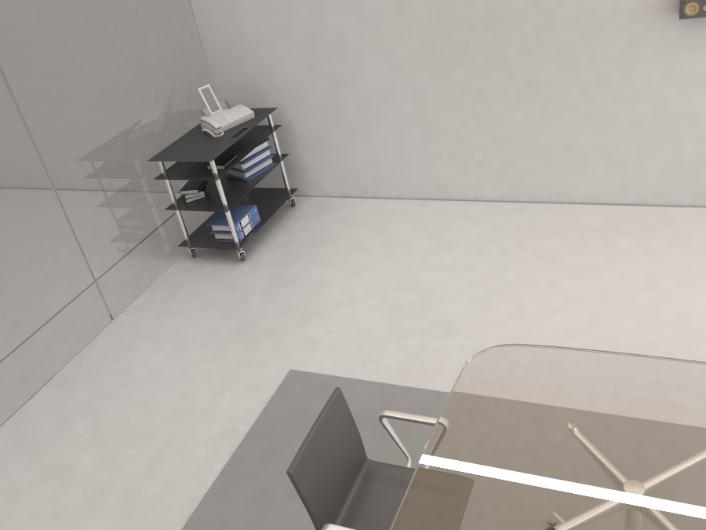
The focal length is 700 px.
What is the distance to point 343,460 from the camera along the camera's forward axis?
265cm

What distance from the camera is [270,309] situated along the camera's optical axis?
4646 millimetres

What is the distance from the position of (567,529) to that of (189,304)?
3.37 metres

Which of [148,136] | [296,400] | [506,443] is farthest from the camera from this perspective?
[148,136]

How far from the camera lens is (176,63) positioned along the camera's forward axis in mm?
5296

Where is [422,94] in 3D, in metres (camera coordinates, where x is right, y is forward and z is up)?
(0.51, 5.08, 1.25)

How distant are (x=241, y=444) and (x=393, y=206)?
2.55 meters

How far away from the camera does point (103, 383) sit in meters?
4.29

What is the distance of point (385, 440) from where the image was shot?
11.4 feet

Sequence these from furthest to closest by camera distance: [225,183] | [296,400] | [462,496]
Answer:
[225,183] → [296,400] → [462,496]

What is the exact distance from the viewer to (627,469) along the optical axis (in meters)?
2.20

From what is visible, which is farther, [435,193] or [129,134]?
[435,193]

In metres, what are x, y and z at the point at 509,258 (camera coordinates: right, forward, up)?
(1.04, 4.64, 0.04)

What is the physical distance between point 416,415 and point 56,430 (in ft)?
7.78

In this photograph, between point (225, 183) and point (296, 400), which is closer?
point (296, 400)

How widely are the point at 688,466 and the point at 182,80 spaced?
4.48 meters

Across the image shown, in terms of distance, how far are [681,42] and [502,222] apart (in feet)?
5.33

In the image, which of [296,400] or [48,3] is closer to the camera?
[296,400]

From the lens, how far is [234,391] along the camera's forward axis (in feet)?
13.1

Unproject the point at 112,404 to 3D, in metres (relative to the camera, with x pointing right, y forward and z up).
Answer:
(-1.41, 4.11, -0.82)

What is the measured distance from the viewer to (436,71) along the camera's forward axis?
16.2ft

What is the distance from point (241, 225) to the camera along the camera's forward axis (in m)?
5.23

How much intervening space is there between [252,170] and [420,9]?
175 cm
